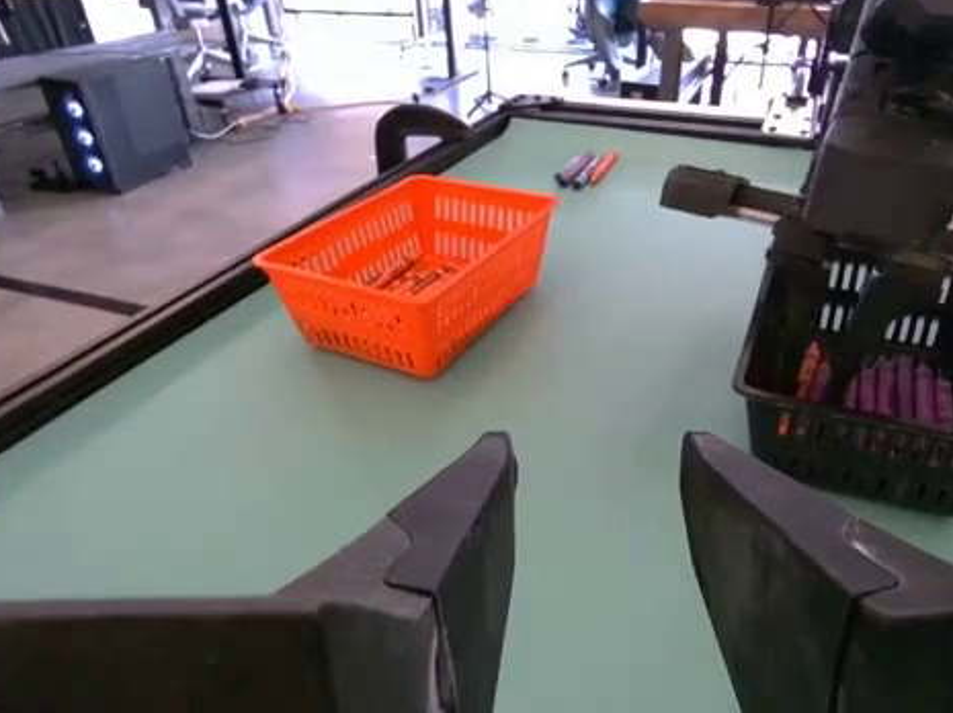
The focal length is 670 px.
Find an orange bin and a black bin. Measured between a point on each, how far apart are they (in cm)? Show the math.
Orange bin: pixel (460, 230), depth ≈ 46.7 cm
Black bin: pixel (929, 468), depth ≈ 27.7 cm
Difference across the image ≈ 25.6 cm
Depth difference = 46.7 - 27.7 = 19.0 cm
Straight-line distance = √(difference across the image² + depth difference²) = √(25.6² + 19.0²) = 31.9 cm
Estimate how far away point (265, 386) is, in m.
0.371
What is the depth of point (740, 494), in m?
0.081
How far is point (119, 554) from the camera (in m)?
0.272
